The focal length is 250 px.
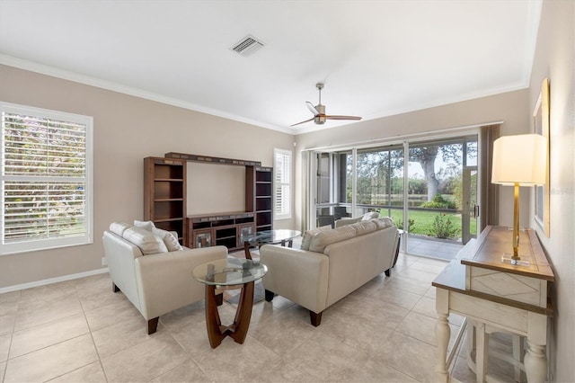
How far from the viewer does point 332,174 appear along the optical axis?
641cm

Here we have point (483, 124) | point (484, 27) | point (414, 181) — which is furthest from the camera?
point (414, 181)

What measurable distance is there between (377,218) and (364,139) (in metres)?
2.61

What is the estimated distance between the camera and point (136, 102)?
4.09m

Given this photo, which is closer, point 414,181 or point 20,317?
point 20,317

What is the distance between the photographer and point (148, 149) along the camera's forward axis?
167 inches

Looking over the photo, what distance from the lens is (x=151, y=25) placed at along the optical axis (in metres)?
2.46

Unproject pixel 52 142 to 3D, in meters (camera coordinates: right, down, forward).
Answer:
(-3.18, -0.66, 3.35)

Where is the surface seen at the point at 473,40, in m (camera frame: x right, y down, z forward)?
(2.01, -1.62, 2.67)

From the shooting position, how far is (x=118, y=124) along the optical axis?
3.91 metres

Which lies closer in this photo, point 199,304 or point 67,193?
point 199,304

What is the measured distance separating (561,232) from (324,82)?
318cm

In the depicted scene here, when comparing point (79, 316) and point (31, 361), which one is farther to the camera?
point (79, 316)

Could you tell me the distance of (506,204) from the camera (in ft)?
12.5

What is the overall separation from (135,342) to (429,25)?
3.97 meters

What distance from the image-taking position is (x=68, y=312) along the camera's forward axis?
2.61 meters

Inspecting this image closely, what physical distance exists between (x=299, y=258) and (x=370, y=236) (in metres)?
1.02

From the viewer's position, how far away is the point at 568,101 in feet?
3.57

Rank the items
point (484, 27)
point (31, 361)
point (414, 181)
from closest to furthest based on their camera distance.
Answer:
point (31, 361), point (484, 27), point (414, 181)

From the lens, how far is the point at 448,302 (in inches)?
59.8

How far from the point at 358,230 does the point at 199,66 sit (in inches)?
115

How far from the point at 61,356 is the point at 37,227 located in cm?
216

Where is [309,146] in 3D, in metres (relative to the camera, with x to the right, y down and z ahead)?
(0.58, -1.17, 6.50)
